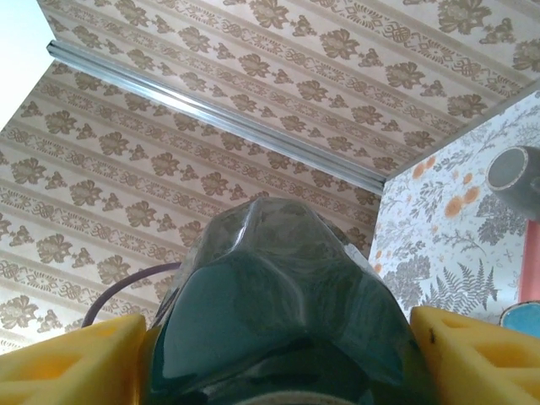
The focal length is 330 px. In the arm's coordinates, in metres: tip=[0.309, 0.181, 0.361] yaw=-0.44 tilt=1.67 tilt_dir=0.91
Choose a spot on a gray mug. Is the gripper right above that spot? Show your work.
Gray mug: pixel (512, 177)
Going straight down, the gripper lands: right of the picture
Error right in the picture: about 0.111 m, ignoring height (the point only appears left of the landing spot because of the viewpoint)
Error up in the picture: about 0.257 m
Picture right, in the arm's axes = (cos(yaw), sin(yaw)) = (cos(-0.44), sin(-0.44)) = (0.905, -0.426)
Picture up, in the arm's axes = (-sin(yaw), cos(yaw)) = (0.426, 0.905)
Move = error right * picture right + error up * picture up = 0.111 * (0.905, -0.426) + 0.257 * (0.426, 0.905) = (0.210, 0.185) m
Goal = tip + move = (0.309, 0.181) + (0.210, 0.185) = (0.519, 0.366) m
Length of the move = sqrt(0.210^2 + 0.185^2) = 0.280 m
Lined up (within 0.02 m)? 0.280 >= 0.02, so no
